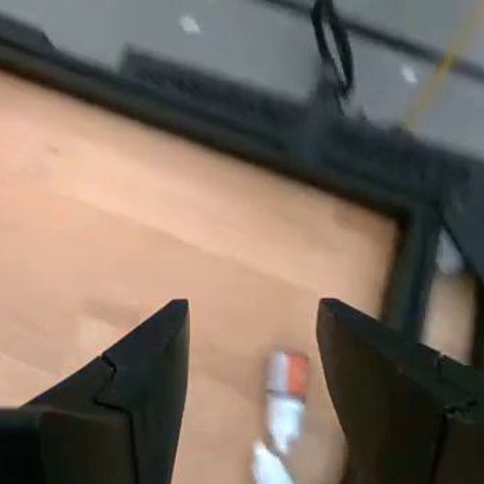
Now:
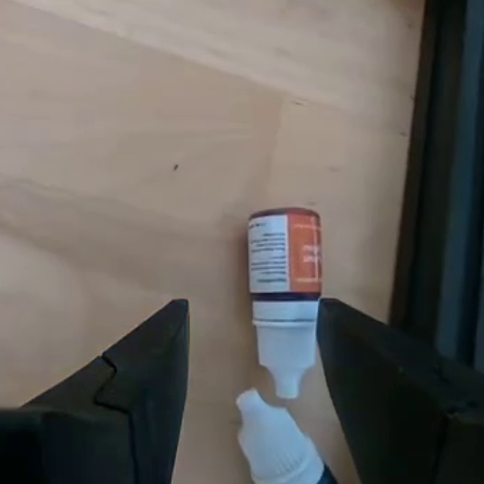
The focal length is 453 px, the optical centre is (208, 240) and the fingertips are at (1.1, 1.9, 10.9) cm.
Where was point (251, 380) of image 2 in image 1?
[260, 437]
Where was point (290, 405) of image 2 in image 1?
[282, 457]
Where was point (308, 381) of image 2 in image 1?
[294, 446]
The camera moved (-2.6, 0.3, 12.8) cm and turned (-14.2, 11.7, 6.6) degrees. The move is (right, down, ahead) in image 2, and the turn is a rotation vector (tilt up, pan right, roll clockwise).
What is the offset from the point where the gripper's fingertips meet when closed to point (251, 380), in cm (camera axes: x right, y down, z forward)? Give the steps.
Same point in image 1: (260, 437)
Lens distortion: small
With the camera's turn undone = (260, 437) rotated by (14.2, -11.7, -6.6) degrees = (181, 312)
Disparity in x = 181 - 251 = -70 px
Pixels from centre = 181 - 208 = -27 px
Depth = (focal length * move right - pixels from centre * move ahead) / disparity = (453 * (-2.6) - (-27) * 12.8) / (-70) = (-1177.8 - (-345.6)) / (-70) = -832.2 / (-70) = 11.9 cm
Right of the camera = (x - centre x) * depth / focal length = (251 - 208) * 11.9 / 453 = 1.1 cm
Down from the camera = (y - centre y) * depth / focal length = (380 - 240) * 11.9 / 453 = 3.7 cm
From the fingertips = (right, down, depth) - fingertips = (1.1, 3.7, 11.9) - (1.1, 1.9, 10.9) = (0.0, 1.8, 1.0) cm
Would closing now pinch that exact spot? no
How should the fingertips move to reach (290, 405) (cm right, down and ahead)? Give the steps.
Same point in image 1: (282, 457)
Lens distortion: small
With the camera's turn undone = (282, 457) rotated by (14.2, -11.7, -6.6) degrees = (202, 325)
Disparity in x = 202 - 290 = -88 px
Pixels from centre = 202 - 208 = -6 px
Depth = (focal length * move right - pixels from centre * move ahead) / disparity = (453 * (-2.6) - (-6) * 12.8) / (-88) = (-1177.8 - (-76.8)) / (-88) = -1101 / (-88) = 12.5 cm
Right of the camera = (x - centre x) * depth / focal length = (290 - 208) * 12.5 / 453 = 2.3 cm
Down from the camera = (y - centre y) * depth / focal length = (405 - 240) * 12.5 / 453 = 4.6 cm
From the fingertips = (right, down, depth) - fingertips = (2.3, 4.6, 12.5) - (1.1, 1.9, 10.9) = (1.2, 2.7, 1.6) cm
Would closing now pinch that exact spot? no
